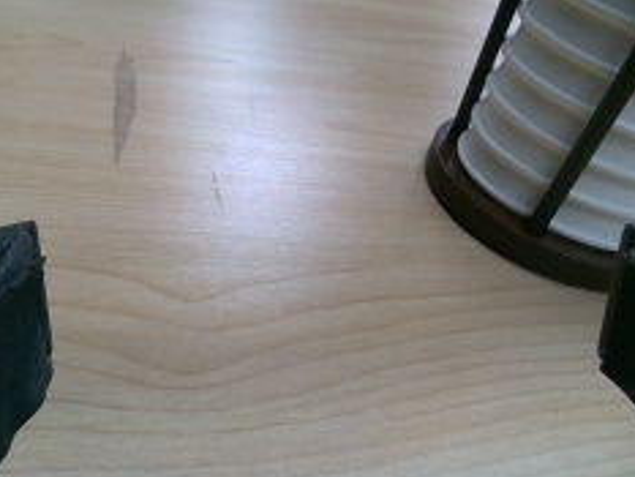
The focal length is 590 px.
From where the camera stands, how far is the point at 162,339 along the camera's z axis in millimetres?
154

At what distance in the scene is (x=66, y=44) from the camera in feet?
0.86

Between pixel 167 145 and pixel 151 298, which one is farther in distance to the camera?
pixel 167 145

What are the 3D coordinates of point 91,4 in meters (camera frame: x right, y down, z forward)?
(-0.120, -0.124, 0.302)

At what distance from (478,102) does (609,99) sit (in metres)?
0.06

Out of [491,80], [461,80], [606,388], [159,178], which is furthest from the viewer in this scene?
[461,80]

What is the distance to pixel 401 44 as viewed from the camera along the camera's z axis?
368 millimetres

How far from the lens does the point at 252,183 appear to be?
0.22 m

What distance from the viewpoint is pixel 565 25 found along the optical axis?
193 millimetres

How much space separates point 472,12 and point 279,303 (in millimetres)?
366

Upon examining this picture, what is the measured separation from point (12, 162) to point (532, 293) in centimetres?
18.3

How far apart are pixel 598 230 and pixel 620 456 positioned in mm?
79

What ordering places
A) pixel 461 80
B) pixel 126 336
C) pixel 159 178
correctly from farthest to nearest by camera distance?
pixel 461 80 → pixel 159 178 → pixel 126 336

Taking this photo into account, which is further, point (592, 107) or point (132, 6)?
point (132, 6)

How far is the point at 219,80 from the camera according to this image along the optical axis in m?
0.27

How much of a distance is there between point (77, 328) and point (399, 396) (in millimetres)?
87

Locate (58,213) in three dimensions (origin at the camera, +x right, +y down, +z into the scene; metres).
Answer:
(-0.081, -0.008, 0.178)

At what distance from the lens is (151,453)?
0.13 meters

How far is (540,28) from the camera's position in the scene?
0.20m

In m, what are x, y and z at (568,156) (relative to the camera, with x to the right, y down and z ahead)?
(0.080, -0.026, 0.199)

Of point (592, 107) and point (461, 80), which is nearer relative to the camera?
point (592, 107)

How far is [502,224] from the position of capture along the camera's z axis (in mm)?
216

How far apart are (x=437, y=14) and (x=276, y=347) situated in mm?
342
